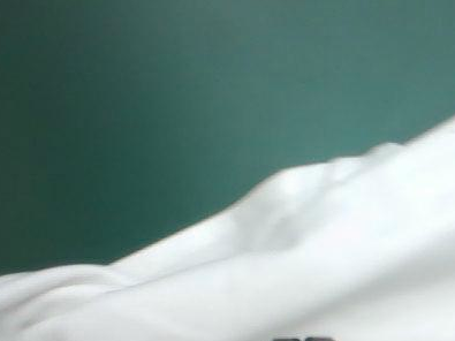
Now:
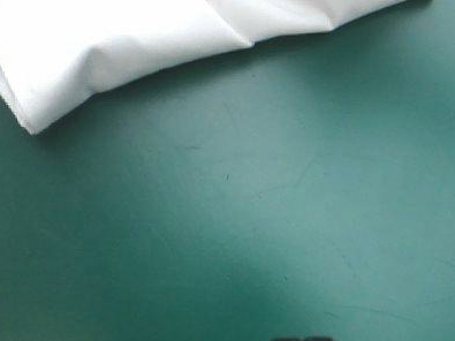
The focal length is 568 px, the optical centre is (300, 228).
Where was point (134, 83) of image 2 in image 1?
out of view
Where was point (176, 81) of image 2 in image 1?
out of view
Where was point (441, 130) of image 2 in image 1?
out of view
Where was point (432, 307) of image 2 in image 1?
out of view
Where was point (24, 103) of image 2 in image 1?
out of view
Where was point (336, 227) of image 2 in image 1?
out of view
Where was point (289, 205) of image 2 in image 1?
out of view
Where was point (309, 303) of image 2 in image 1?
out of view
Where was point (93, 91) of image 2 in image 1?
out of view
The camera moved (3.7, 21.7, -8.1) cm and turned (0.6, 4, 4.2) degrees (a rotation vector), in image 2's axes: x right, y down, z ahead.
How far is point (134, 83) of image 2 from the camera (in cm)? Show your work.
Match in image 1: out of view, so can't triangulate
Depth ≈ 31.8 cm
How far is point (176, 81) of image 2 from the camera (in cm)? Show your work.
Match in image 1: out of view, so can't triangulate
Depth ≈ 31.8 cm
